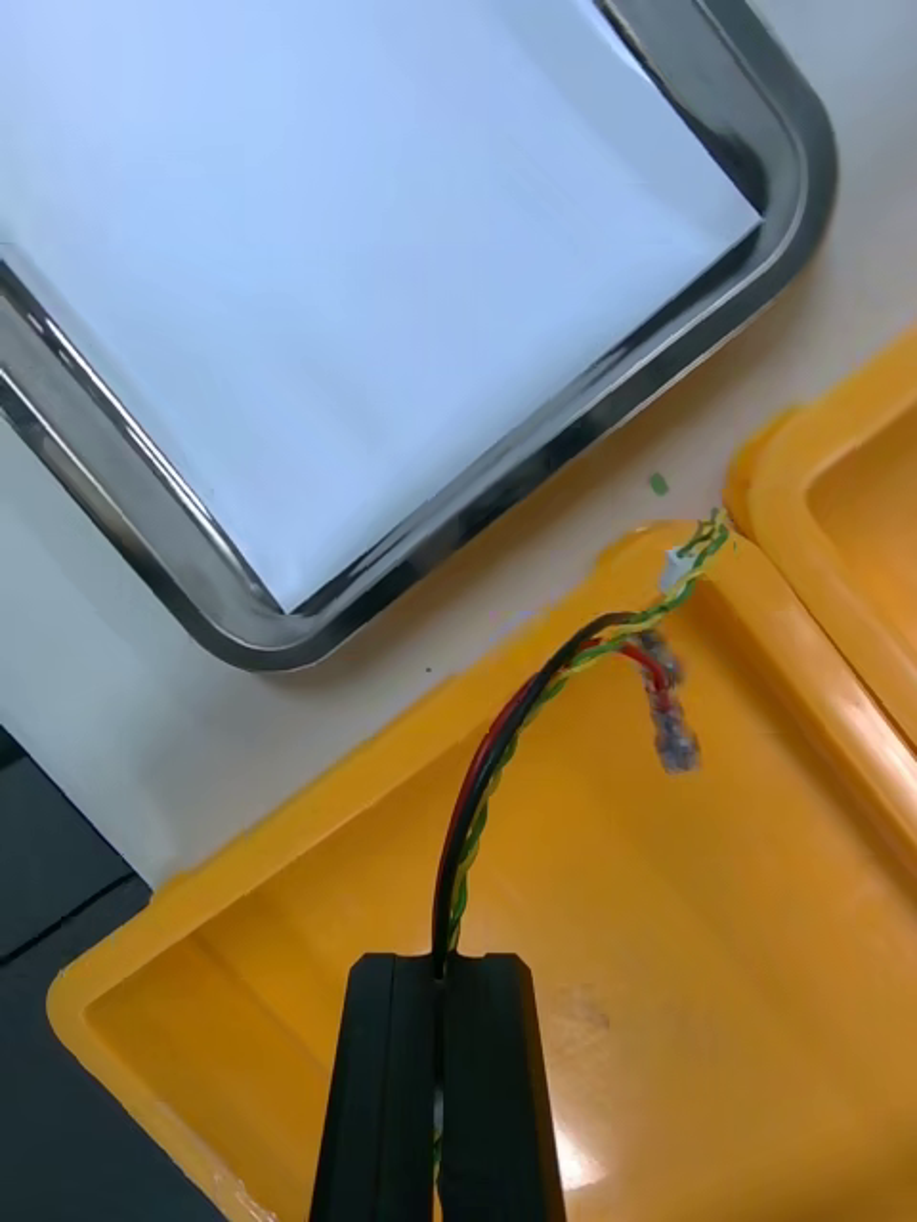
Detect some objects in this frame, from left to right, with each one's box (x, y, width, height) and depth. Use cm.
1. metal tray: [0, 0, 837, 670]; 21.4 cm
2. white paper sheet: [0, 0, 758, 609]; 26.3 cm
3. yellow plastic bin: [50, 527, 867, 695]; 30.5 cm
4. yellow plastic bin: [726, 328, 191, 417]; 25.7 cm

